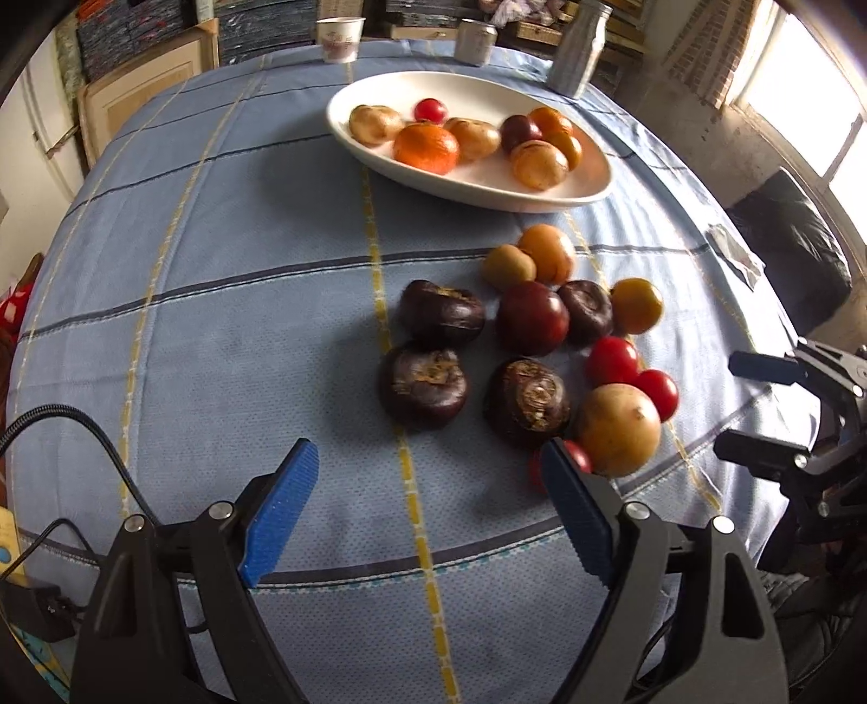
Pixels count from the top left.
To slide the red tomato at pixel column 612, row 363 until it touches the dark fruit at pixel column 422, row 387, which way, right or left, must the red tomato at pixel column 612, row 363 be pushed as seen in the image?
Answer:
left
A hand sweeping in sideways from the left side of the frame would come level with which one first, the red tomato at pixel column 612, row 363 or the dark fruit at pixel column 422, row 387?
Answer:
the dark fruit
